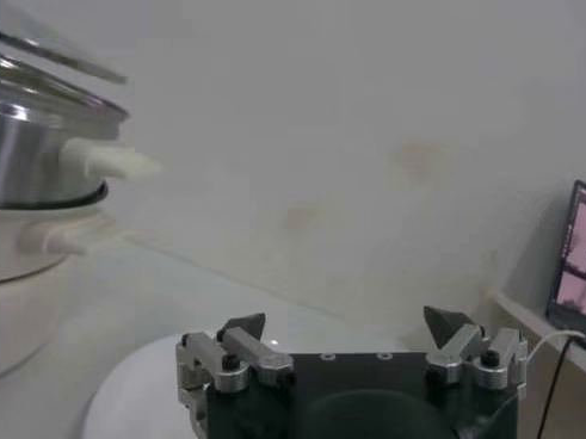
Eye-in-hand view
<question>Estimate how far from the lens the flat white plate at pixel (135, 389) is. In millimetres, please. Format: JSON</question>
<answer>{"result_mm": 336}</answer>
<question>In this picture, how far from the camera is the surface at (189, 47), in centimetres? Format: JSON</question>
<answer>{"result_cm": 64.5}</answer>
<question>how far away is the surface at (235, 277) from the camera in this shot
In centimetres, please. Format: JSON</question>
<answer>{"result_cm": 69.8}</answer>
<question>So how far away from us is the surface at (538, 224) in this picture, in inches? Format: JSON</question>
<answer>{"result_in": 27.9}</answer>
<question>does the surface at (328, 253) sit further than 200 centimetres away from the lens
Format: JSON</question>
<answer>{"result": false}</answer>
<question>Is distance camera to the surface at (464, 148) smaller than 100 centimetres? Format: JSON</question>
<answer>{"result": true}</answer>
